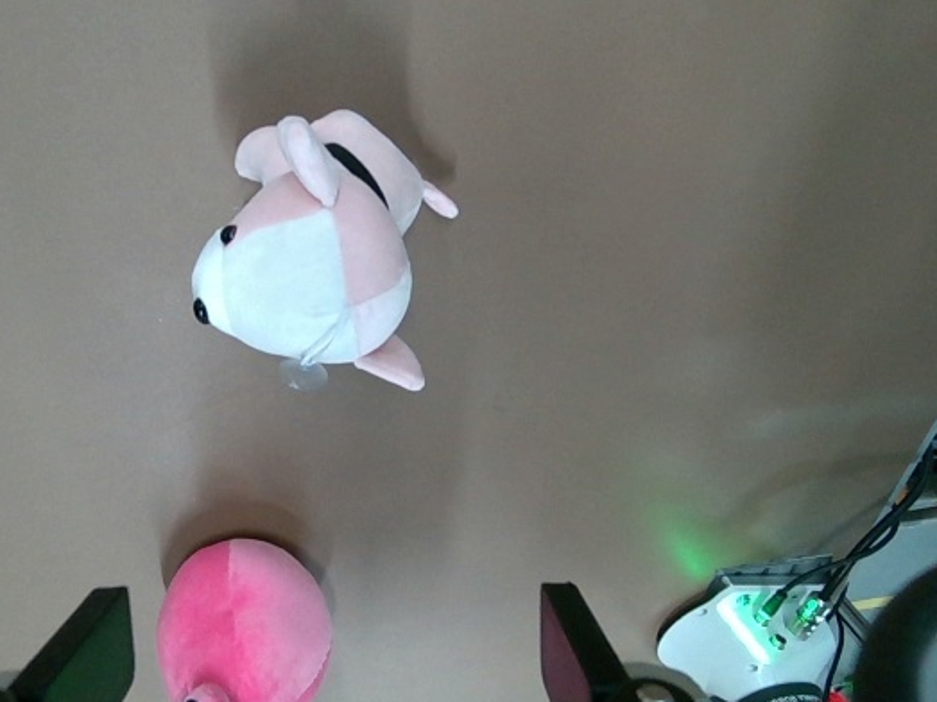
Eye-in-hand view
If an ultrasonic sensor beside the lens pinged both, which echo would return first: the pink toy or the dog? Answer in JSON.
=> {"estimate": "the dog"}
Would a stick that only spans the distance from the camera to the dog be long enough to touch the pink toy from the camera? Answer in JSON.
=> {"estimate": "no"}
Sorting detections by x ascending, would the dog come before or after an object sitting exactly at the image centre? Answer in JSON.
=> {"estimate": "before"}
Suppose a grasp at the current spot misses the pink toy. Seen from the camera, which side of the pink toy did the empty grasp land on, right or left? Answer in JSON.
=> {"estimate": "right"}
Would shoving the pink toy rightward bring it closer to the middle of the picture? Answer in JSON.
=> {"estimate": "yes"}
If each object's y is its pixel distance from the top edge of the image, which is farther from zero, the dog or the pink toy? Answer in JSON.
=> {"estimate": "the pink toy"}
